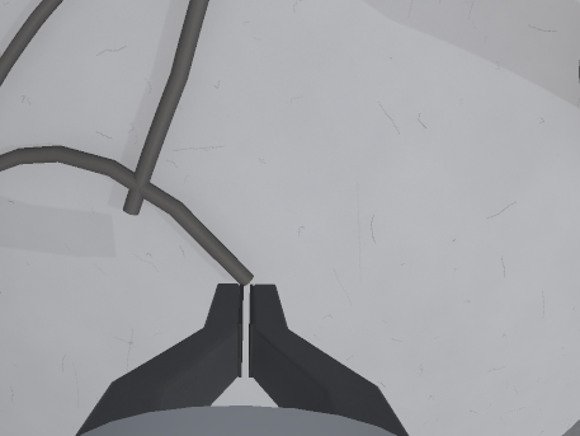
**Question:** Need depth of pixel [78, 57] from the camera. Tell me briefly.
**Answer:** It's 135 mm away.

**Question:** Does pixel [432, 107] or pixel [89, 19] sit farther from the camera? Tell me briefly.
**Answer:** I think pixel [432, 107].

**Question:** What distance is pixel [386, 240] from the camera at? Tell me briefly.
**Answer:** Pixel [386, 240] sits about 172 mm away.

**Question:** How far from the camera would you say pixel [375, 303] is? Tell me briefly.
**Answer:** Maybe 182 mm.

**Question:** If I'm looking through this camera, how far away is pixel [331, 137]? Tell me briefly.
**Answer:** It's 156 mm away.

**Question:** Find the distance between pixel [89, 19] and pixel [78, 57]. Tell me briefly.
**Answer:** It's about 15 mm.

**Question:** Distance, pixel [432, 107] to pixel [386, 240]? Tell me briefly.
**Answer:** Close to 58 mm.

